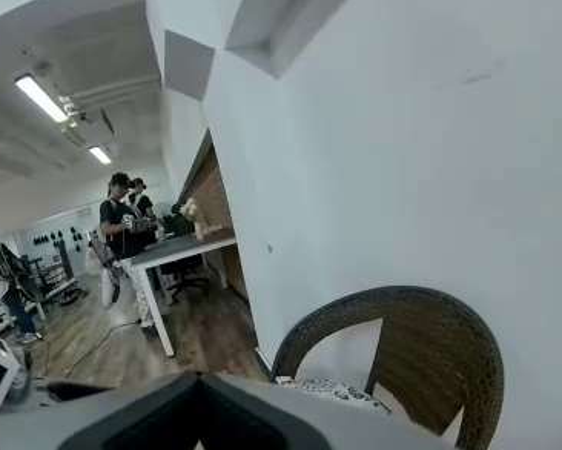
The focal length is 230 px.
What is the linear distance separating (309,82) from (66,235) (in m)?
5.140

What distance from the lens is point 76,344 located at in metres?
1.500

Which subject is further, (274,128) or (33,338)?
(33,338)

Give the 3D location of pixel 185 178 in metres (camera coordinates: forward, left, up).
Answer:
(2.858, 1.215, 0.637)

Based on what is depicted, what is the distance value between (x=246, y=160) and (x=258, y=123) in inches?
5.25

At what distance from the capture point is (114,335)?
5.609ft

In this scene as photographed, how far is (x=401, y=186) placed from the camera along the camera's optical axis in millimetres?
532

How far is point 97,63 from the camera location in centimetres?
198.7

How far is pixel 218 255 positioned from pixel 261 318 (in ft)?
6.172

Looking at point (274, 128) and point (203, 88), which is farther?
point (203, 88)

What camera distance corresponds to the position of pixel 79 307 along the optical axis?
2625 millimetres

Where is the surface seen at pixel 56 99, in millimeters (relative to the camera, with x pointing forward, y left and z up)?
(1880, 2611, 1773)

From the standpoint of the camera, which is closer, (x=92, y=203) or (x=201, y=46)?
(x=201, y=46)

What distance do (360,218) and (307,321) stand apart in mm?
322

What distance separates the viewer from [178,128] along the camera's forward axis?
2.317 metres

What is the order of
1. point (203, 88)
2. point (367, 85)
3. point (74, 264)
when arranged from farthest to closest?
point (74, 264)
point (203, 88)
point (367, 85)

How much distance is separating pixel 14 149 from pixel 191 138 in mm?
4256

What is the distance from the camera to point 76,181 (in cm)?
356.3

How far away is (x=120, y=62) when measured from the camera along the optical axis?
2190 mm

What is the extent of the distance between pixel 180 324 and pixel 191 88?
1898 mm

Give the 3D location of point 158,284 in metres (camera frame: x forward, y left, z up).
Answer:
(2.471, 1.454, -0.720)

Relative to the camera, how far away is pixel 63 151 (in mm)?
3456

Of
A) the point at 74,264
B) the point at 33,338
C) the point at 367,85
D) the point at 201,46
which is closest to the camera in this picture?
the point at 367,85
